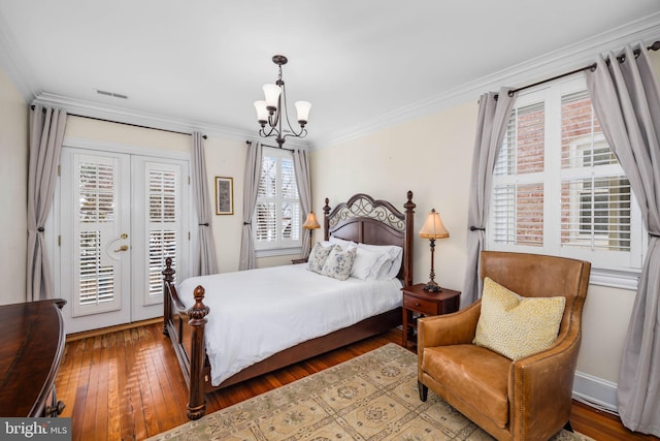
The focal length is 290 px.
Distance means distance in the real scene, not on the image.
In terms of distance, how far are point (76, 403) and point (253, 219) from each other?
2921mm

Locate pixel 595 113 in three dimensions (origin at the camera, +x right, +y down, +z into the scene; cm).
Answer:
(199, -80, 220)

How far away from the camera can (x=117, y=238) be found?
144 inches

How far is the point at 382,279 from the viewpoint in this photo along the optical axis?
3.35 metres

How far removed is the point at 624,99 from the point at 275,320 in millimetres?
3012

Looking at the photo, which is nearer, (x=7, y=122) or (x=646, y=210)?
(x=646, y=210)

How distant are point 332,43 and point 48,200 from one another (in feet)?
11.2

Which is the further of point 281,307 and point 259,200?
point 259,200

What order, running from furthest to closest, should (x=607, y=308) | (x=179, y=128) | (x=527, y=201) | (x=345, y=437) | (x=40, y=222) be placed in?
(x=179, y=128) → (x=40, y=222) → (x=527, y=201) → (x=607, y=308) → (x=345, y=437)

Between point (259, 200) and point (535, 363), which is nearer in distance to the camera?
point (535, 363)

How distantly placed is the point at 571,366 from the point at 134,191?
4597mm

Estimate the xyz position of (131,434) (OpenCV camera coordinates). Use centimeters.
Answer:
(-129, 139, 191)

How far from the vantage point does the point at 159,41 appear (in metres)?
2.25

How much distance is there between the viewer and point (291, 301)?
2586 mm

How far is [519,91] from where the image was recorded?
8.75ft

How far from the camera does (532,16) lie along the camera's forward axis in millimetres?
1983

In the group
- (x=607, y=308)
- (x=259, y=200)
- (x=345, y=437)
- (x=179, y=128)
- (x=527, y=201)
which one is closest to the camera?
(x=345, y=437)

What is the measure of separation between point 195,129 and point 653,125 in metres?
4.67

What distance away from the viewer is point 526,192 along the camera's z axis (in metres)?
2.64

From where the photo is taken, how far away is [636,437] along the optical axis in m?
1.87

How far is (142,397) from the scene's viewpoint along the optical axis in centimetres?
229

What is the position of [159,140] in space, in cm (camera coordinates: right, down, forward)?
(-229, -106, 394)

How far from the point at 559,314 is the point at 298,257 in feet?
12.7
